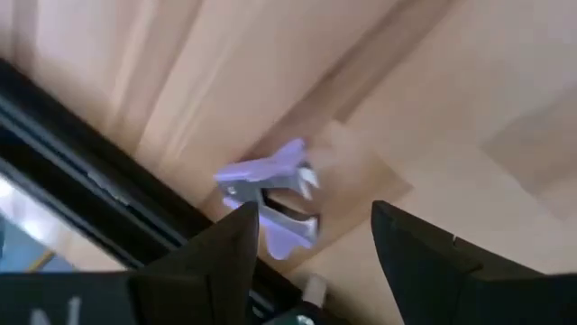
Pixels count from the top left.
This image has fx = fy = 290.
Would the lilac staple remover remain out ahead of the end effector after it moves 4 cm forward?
No.
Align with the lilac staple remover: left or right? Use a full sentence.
To center on the lilac staple remover, the arm must translate left.
